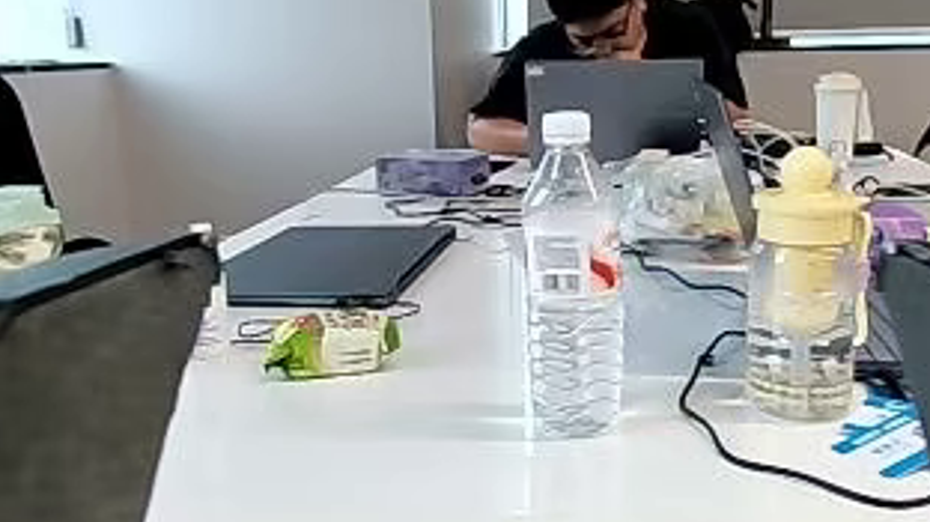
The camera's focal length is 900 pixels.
<question>How far does the yellow cap lie from the point of view of this shot? Tell me briefly.</question>
<answer>Somewhere near 63.8 cm.</answer>
<question>How wide does the yellow cap measure? Tell me briefly.</question>
<answer>Probably around 7.2 cm.</answer>
<question>distance from camera to the small green packet located at 320,344? Answer in a sentence.</question>
<answer>The depth is 75.3 cm.</answer>
